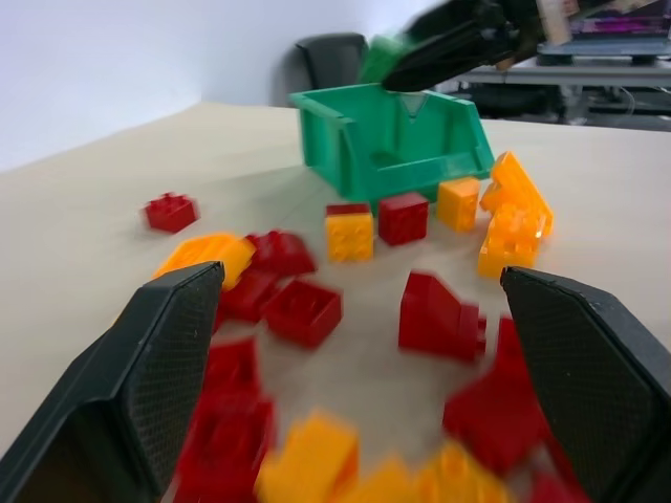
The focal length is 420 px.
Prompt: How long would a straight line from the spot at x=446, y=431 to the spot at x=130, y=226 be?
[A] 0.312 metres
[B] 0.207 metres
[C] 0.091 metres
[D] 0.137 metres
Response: [A]

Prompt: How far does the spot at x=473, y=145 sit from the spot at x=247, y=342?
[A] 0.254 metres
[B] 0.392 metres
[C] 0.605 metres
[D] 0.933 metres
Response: [A]

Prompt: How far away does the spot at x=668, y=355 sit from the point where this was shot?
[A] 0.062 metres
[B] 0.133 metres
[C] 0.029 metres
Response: [A]

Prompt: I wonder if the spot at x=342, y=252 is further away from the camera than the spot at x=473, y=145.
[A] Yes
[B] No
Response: [B]

